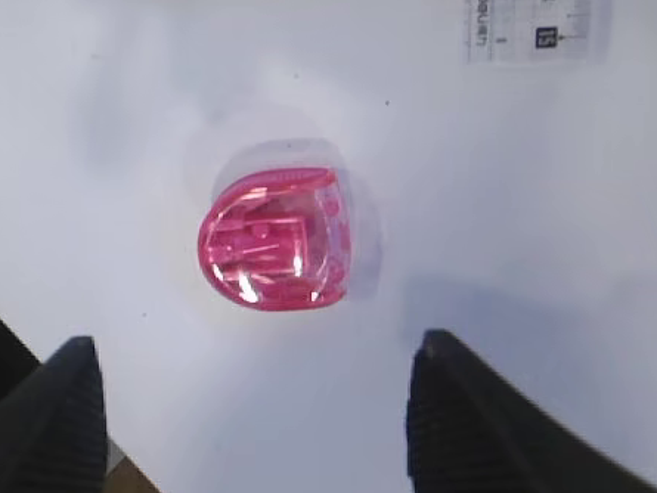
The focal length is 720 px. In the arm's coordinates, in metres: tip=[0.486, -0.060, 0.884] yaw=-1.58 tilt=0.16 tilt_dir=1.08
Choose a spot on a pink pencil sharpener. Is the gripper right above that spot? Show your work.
Pink pencil sharpener: at (273, 239)
Where the gripper would land: (285, 204)
Gap right in the picture ≈ -0.003 m
Gap up in the picture ≈ -0.010 m
Picture right, in the arm's axes = (cos(yaw), sin(yaw)) = (cos(-1.58), sin(-1.58)) = (-0.009, -1.000)
Picture up, in the arm's axes = (-sin(yaw), cos(yaw)) = (1.000, -0.009)
Move = gap right × picture right + gap up × picture up = -0.003 × (-0.009, -1.000) + (-0.010) × (1.000, -0.009) = (-0.010, 0.003) m
New position = tip + move = (0.486, -0.060) + (-0.010, 0.003) = (0.476, -0.057) m
Distance to move = √((-0.010)² + 0.003²) = 0.010 m
Lined up (within 0.02 m)? 0.010 < 0.02, so yes
